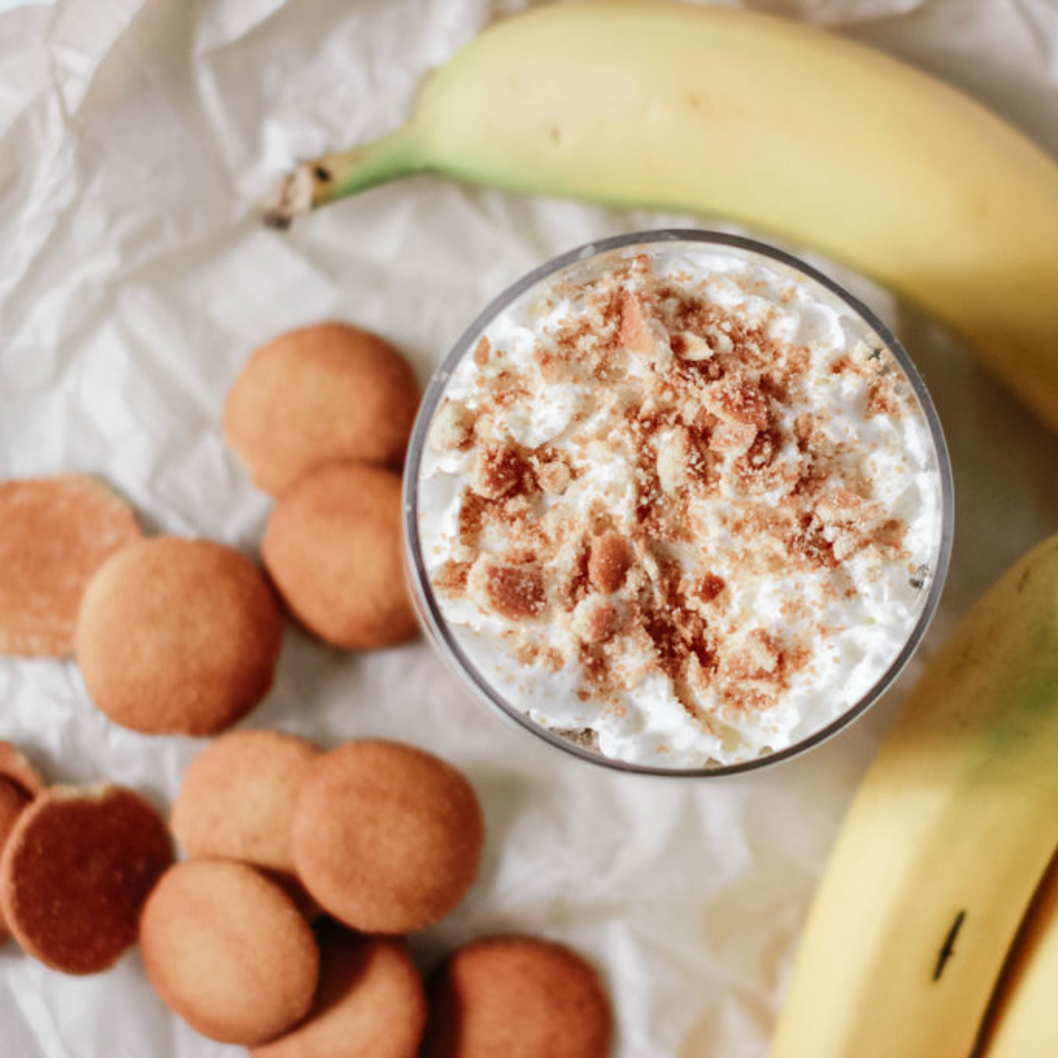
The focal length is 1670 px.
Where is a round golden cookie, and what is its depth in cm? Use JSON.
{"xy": [178, 637], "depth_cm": 31.2}
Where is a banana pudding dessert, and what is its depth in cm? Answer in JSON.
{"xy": [680, 507], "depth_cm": 25.1}
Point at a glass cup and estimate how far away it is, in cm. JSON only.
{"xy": [589, 267], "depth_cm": 26.9}
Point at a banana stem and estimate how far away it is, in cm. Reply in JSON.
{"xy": [343, 175], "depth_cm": 32.0}
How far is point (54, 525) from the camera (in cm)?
32.4
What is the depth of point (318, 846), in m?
0.304
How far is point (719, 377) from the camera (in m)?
0.253
